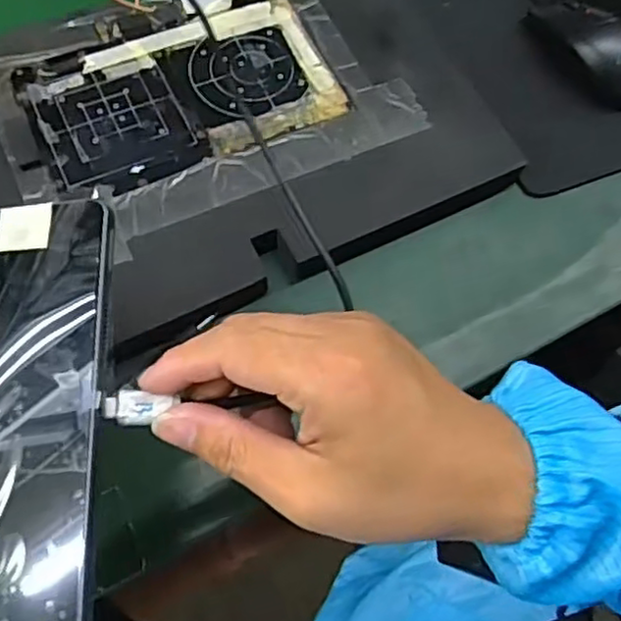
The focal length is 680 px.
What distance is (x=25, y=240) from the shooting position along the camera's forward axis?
0.900ft

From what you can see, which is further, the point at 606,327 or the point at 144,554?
the point at 606,327

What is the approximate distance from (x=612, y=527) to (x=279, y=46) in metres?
0.384

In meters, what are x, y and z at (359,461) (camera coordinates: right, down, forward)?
(0.017, 0.052, 0.239)

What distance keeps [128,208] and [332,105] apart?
16.2 cm

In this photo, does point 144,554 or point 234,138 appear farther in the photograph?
point 234,138

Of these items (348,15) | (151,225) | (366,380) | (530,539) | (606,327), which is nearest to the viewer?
(366,380)

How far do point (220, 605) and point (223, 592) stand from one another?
0.059ft

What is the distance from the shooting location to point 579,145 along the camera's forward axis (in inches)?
21.07

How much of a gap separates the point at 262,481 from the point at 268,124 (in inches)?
11.34

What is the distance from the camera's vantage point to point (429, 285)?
17.61 inches

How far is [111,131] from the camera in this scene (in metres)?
0.455

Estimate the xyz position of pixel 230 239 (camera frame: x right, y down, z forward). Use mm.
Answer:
(-52, -46, 434)

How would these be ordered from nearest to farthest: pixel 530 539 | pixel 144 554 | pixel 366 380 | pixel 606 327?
pixel 366 380, pixel 530 539, pixel 144 554, pixel 606 327

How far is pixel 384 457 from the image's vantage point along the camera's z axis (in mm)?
238

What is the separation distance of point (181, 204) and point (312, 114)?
0.115 metres

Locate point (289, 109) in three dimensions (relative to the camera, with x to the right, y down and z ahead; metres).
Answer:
(-0.015, -0.143, 0.471)

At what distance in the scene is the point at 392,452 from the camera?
0.238 meters

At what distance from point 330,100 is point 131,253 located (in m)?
0.179

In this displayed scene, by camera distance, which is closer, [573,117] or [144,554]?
[144,554]

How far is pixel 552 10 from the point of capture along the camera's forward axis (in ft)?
1.795

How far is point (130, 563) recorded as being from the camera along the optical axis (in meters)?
0.385

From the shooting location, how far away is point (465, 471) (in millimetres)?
253
